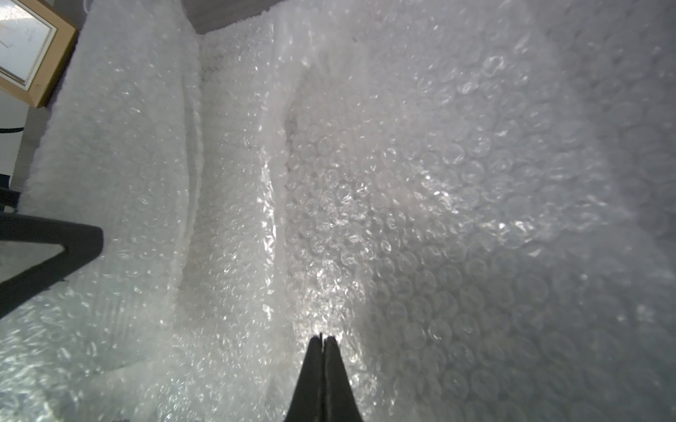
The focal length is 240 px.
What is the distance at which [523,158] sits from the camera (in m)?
0.100

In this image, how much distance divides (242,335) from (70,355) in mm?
85

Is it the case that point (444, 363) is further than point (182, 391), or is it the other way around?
point (182, 391)

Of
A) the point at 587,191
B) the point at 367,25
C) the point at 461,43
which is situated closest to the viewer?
the point at 587,191

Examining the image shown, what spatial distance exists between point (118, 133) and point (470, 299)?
0.707 ft

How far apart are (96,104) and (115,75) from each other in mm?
21

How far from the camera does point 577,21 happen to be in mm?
99

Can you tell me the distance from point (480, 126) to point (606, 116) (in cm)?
4.1

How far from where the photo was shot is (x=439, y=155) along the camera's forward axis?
11.5 cm

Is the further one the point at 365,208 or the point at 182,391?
the point at 182,391

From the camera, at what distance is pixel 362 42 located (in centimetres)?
14.1

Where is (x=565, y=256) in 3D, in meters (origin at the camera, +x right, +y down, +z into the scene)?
(0.093, 0.016, 0.092)

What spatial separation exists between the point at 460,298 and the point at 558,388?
4.1 centimetres

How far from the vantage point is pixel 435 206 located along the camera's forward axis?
4.49 inches

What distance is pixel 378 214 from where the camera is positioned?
4.97 inches

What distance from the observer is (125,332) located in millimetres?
140

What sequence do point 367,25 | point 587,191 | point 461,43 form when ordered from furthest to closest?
point 367,25 → point 461,43 → point 587,191

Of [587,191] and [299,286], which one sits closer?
[587,191]

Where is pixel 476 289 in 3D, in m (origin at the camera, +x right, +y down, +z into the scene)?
(0.066, 0.032, 0.104)

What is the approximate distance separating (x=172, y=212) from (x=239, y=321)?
0.269ft

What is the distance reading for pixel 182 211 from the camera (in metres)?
0.166

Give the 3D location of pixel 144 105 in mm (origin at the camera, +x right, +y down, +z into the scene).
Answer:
(-120, -66, 156)

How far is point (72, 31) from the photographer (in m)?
0.356
